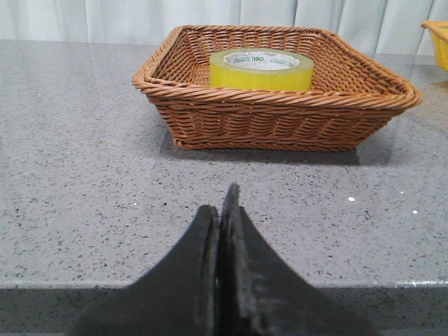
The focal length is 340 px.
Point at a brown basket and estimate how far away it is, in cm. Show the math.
Position in the image: (281, 119)
Edges: (135, 86), (418, 90)
Apparent span = √((418 - 135)² + (90 - 86)²) = 283 px
Physical span ≈ 23.1 cm
Distance from the camera = focal length · physical span / apparent span = 340 · 23.1 / 283 = 27.8 cm
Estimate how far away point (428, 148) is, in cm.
34.1
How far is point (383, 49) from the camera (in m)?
0.760
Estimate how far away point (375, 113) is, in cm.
27.4
